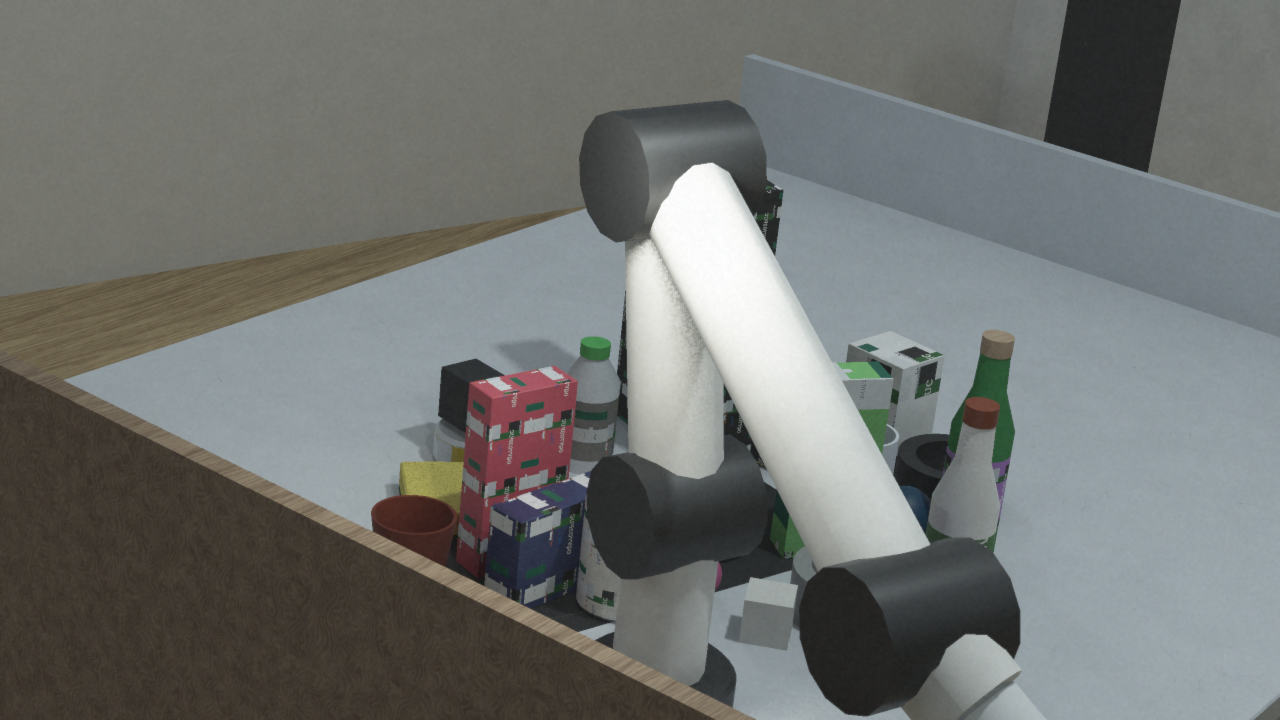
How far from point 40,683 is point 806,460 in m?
0.778

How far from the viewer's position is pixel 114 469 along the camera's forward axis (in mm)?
1869

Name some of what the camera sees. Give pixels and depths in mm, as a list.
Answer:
- bottle [594,404]: 2303 mm

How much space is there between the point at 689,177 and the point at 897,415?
66.5 centimetres

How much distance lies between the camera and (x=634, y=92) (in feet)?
17.768

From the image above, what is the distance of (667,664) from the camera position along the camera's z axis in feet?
6.217

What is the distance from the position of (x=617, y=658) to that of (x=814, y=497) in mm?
173

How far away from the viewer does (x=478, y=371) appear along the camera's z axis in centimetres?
231.9

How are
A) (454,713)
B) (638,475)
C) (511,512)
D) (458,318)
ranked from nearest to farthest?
(454,713)
(638,475)
(511,512)
(458,318)

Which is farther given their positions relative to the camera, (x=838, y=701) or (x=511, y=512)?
(x=511, y=512)

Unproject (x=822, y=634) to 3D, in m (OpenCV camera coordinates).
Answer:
(0.121, 0.182, 1.554)

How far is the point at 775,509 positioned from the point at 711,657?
0.968 feet

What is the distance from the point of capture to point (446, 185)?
518.9 centimetres

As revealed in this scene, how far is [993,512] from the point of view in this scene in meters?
2.029

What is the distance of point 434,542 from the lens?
6.624 feet

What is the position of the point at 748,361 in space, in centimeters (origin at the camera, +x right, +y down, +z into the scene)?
(7.7, 0.1, 166.5)

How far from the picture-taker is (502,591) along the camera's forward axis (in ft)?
6.775

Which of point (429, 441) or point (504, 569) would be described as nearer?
point (504, 569)
